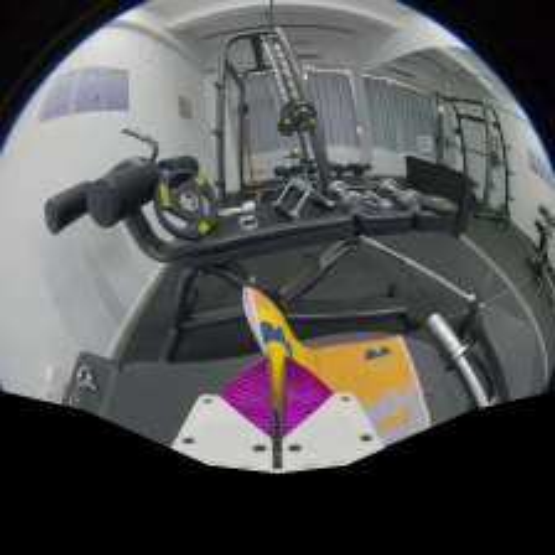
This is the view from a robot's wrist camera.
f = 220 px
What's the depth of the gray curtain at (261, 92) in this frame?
Maybe 304.9 centimetres.
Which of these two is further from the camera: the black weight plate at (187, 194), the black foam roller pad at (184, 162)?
The black foam roller pad is farther.
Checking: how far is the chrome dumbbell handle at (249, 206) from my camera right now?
Maybe 74.3 centimetres.
